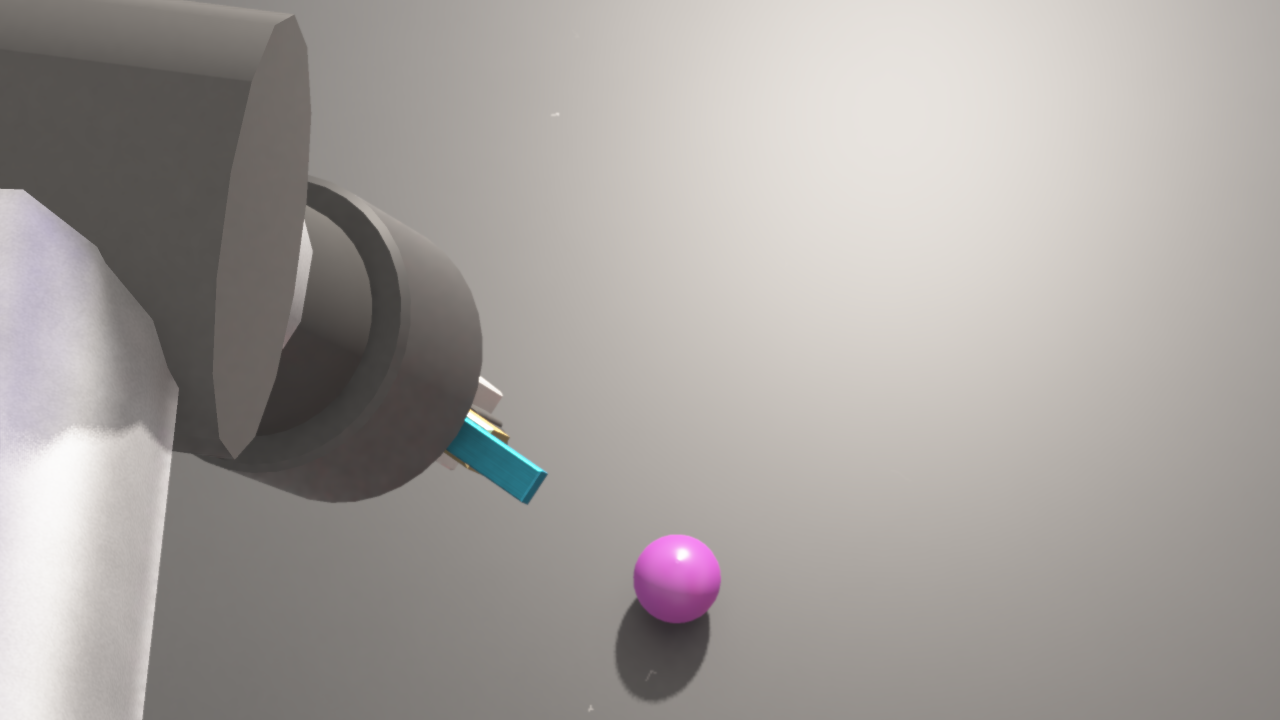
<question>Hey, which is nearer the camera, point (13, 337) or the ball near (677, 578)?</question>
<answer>point (13, 337)</answer>
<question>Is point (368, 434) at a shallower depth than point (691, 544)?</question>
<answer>yes</answer>
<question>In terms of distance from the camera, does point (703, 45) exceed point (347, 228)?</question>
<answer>yes</answer>
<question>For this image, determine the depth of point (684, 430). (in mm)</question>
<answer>1116 mm</answer>
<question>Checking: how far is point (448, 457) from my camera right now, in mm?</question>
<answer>959 mm</answer>
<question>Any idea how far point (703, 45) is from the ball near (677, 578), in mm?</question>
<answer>219 mm</answer>
